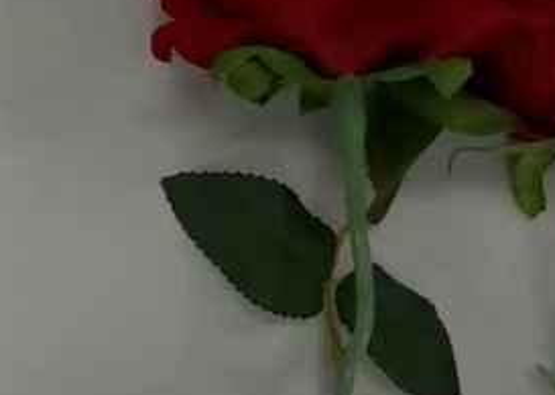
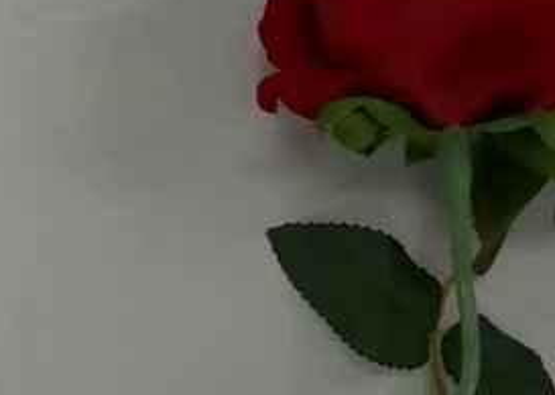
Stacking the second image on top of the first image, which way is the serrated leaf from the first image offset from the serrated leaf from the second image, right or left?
left
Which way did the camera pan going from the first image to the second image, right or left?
left
